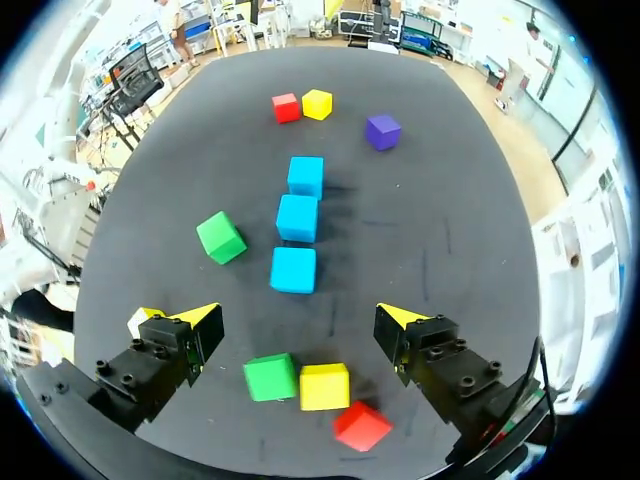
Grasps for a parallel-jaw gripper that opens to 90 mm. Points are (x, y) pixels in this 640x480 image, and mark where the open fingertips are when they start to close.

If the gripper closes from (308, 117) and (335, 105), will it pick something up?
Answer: Yes

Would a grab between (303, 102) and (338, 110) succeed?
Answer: Yes

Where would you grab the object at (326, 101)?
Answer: [[302, 104], [334, 114]]

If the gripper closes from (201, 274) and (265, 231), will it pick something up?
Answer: Yes

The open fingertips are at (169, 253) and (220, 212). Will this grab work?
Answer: No

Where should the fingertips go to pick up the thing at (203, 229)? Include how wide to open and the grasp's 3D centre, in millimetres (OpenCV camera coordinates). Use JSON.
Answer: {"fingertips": [[203, 256], [249, 227]], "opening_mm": 52, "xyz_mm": [-75, 8, 186]}

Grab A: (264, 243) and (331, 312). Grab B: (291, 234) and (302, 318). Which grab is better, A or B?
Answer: A

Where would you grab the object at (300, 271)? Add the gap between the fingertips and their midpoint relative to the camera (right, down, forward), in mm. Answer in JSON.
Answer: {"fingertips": [[265, 273], [329, 276]], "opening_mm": 53, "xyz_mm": [-8, 34, 170]}

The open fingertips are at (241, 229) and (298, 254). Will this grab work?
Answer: No

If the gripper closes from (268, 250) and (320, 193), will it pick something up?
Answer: No

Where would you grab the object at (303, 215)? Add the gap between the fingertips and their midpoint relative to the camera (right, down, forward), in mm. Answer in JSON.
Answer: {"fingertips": [[271, 222], [329, 226]], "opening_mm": 53, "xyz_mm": [-6, -8, 188]}

